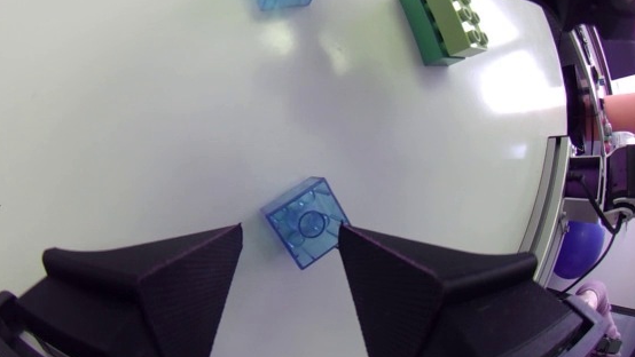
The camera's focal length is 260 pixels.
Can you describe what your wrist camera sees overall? Two dark, ridged gripper fingers reach in from the bottom of the view, with a translucent blue toy brick between their tips on a shiny white table. Another translucent blue piece and some green bricks are at the top of the view. Beyond the table's edge on the right are a round blue object, cables and what looks like part of a person.
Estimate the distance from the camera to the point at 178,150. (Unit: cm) Its depth is about 11.4 centimeters.
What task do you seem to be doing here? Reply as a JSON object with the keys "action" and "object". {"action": "picking up or placing", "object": "translucent blue toy brick"}
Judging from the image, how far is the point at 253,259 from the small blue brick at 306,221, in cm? About 3.4 centimeters.
